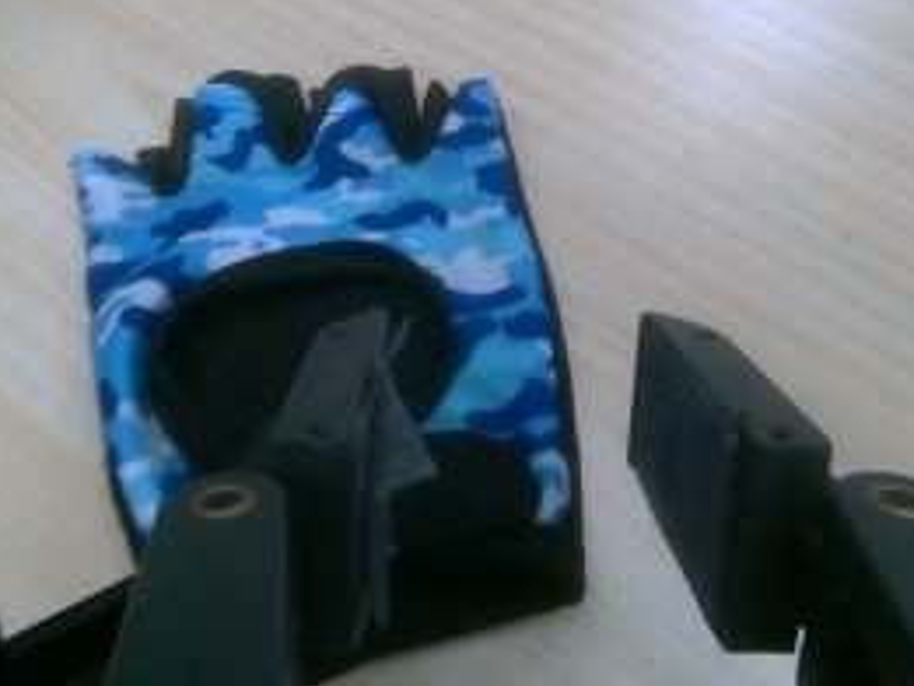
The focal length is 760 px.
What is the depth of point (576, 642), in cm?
13.0
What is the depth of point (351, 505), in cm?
7.1
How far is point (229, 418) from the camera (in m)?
0.118
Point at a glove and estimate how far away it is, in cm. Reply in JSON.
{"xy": [316, 211], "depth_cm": 15.0}
